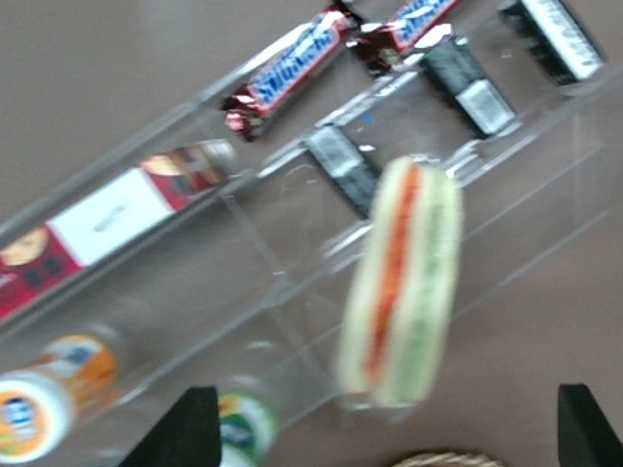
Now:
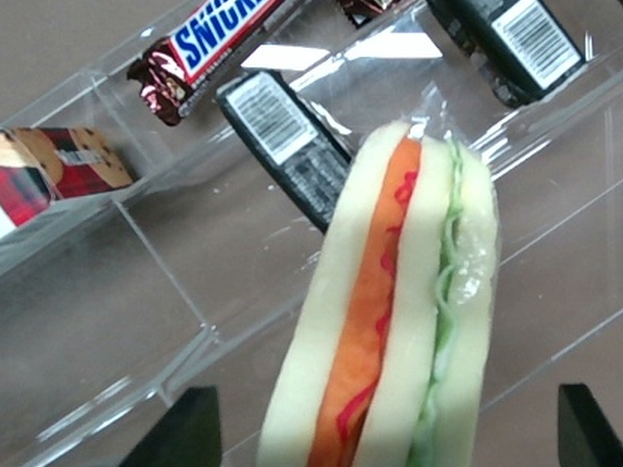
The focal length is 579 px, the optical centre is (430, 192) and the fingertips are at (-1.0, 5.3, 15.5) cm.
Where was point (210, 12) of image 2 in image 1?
[275, 68]
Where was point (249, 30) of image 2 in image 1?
[303, 80]
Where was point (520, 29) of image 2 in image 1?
[476, 100]
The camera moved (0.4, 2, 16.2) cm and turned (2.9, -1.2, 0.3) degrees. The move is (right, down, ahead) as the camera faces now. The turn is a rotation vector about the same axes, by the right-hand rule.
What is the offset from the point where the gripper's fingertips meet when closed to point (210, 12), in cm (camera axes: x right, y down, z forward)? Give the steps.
Same point in image 1: (275, 68)
Lens distortion: small
Corrected for the turn = (275, 68) rotated by (-2.9, 1.2, -0.3) degrees = (289, 100)
Shift in y = 100 - 12 = 88 px
Pixels from centre = 100 - 192 = -92 px
Depth = (focal length * move down - pixels from centre * move ahead) / shift = (579 * 2 - (-92) * 16.2) / 88 = (1158 - (-1490.4)) / 88 = 2648.4 / 88 = 30.1 cm
Right of the camera = (x - centre x) * depth / focal length = (210 - 430) * 30.1 / 579 = -11.4 cm
Down from the camera = (y - centre y) * depth / focal length = (12 - 192) * 30.1 / 579 = -9.4 cm
Offset = (right, down, depth) - fingertips = (-11.4, -9.4, 30.1) - (-1.0, 5.3, 15.5) = (-10.4, -14.7, 14.6) cm
If I closed now, would that point be between the fingertips? no
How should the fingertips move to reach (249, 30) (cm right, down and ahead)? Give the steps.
Same point in image 1: (303, 80)
Lens distortion: small
Corrected for the turn = (303, 80) rotated by (-2.9, 1.2, -0.3) degrees = (316, 111)
Shift in y = 111 - 30 = 81 px
Pixels from centre = 111 - 192 = -81 px
Depth = (focal length * move down - pixels from centre * move ahead) / shift = (579 * 2 - (-81) * 16.2) / 81 = (1158 - (-1312.2)) / 81 = 2470.2 / 81 = 30.5 cm
Right of the camera = (x - centre x) * depth / focal length = (249 - 430) * 30.5 / 579 = -9.5 cm
Down from the camera = (y - centre y) * depth / focal length = (30 - 192) * 30.5 / 579 = -8.5 cm
Offset = (right, down, depth) - fingertips = (-9.5, -8.5, 30.5) - (-1.0, 5.3, 15.5) = (-8.5, -13.8, 15.0) cm
If I closed now, would that point be between the fingertips? no
